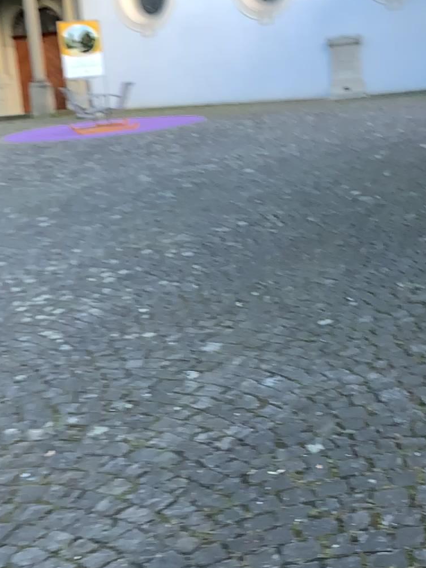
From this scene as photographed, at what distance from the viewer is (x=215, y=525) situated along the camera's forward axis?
8.38 feet

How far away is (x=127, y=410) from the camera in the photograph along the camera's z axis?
3465 mm

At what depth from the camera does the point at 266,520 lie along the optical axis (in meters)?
2.54

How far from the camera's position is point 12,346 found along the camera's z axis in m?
4.43

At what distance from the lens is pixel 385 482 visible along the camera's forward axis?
2.66m

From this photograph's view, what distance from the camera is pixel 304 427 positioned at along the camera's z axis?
310 centimetres

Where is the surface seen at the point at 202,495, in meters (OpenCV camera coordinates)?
(-0.03, 0.62, 2.73)

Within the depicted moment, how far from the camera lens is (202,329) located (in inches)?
171

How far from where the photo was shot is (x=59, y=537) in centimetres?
261

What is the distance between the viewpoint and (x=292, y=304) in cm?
457
